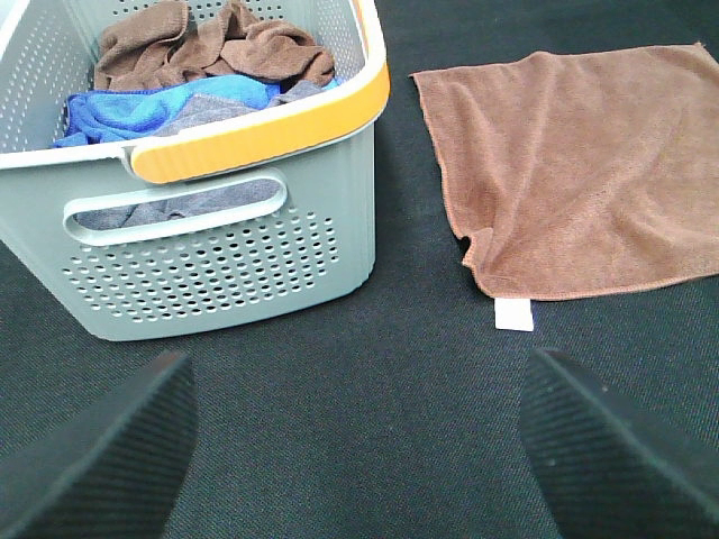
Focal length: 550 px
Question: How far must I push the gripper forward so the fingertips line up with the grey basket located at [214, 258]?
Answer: about 22.4cm

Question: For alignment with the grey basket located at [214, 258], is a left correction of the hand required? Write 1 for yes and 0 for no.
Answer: 1

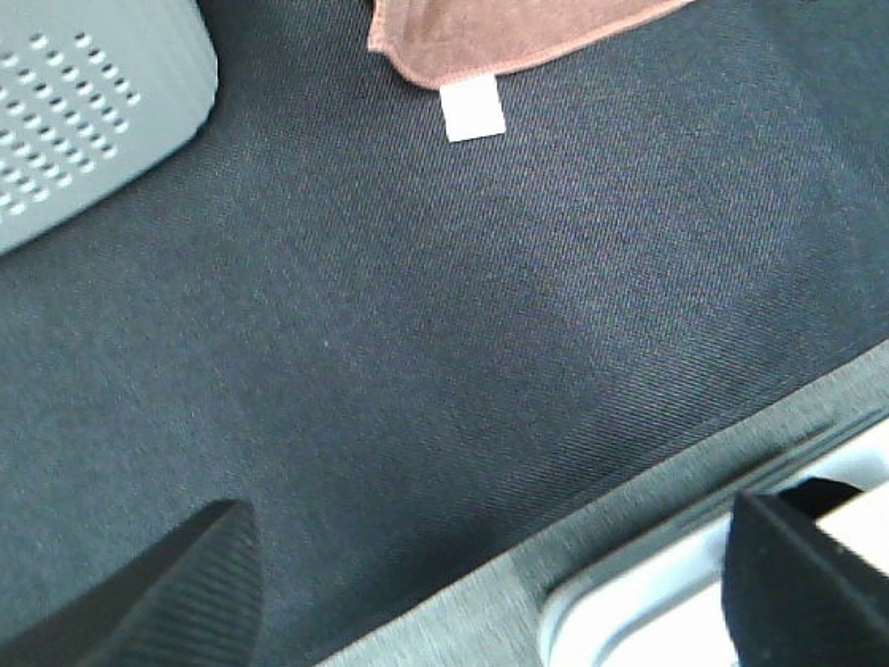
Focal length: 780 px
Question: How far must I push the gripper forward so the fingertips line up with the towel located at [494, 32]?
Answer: about 28.9cm

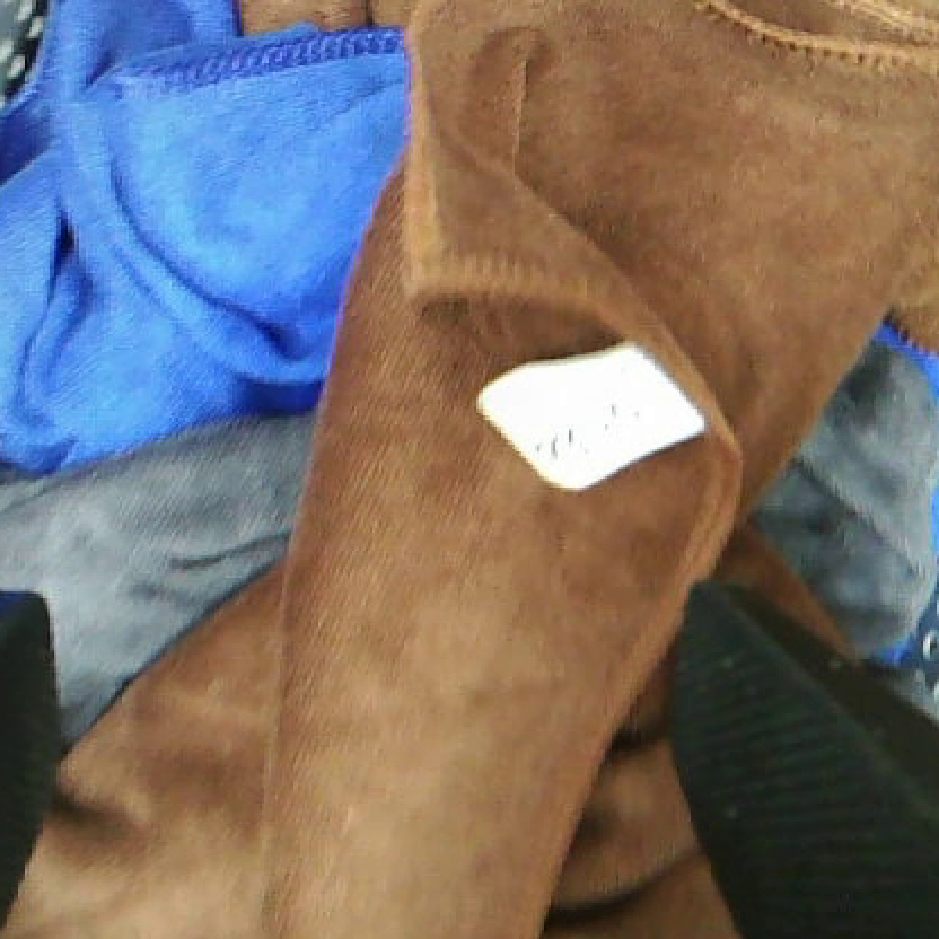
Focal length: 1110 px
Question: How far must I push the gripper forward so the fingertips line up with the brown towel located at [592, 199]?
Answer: about 12.7cm

